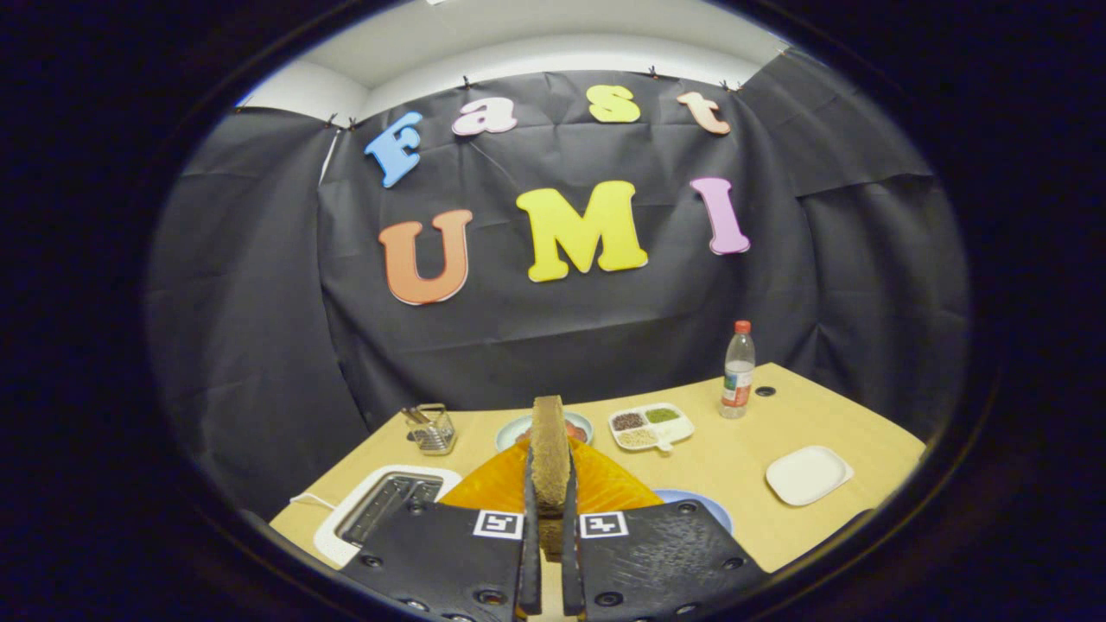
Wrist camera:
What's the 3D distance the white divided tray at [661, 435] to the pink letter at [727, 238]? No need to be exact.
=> Around 71 cm, point to point.
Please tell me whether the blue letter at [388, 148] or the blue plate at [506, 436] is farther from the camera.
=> The farther one is the blue letter.
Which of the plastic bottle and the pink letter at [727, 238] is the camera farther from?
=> The farther one is the pink letter.
